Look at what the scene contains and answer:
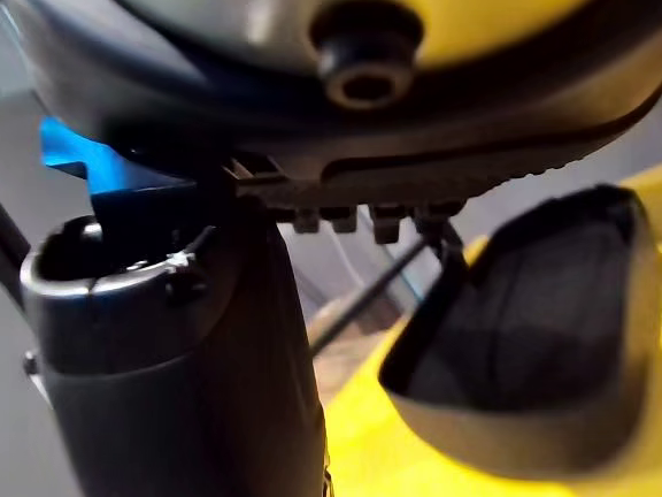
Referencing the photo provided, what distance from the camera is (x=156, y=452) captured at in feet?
0.171

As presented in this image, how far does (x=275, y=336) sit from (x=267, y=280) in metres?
0.011

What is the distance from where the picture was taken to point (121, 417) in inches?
1.97

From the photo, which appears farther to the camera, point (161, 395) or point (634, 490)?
point (634, 490)

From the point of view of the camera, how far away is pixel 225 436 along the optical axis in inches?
2.22

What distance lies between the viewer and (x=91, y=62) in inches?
1.77

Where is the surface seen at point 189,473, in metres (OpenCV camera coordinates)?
(-0.022, 0.035, 0.054)

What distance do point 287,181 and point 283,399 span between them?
0.042 meters

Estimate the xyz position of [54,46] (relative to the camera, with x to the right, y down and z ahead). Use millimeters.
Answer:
(-36, -26, 45)

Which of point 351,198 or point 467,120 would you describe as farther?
point 351,198

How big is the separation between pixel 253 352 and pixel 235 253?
0.058ft

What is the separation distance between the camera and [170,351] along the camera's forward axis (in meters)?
0.050

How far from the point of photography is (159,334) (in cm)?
4.9

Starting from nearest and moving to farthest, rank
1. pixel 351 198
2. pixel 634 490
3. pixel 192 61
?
1. pixel 192 61
2. pixel 351 198
3. pixel 634 490

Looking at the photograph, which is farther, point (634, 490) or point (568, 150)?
point (634, 490)

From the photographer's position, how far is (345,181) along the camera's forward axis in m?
0.065

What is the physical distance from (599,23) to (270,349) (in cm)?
6.9

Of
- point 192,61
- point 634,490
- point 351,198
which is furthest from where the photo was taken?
point 634,490

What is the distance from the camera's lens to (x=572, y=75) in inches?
1.85

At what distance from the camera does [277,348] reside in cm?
6.7

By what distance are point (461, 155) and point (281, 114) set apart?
31 mm

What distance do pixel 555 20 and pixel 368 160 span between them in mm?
31

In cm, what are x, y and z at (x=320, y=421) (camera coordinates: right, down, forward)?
(-0.3, 4.2, 8.4)
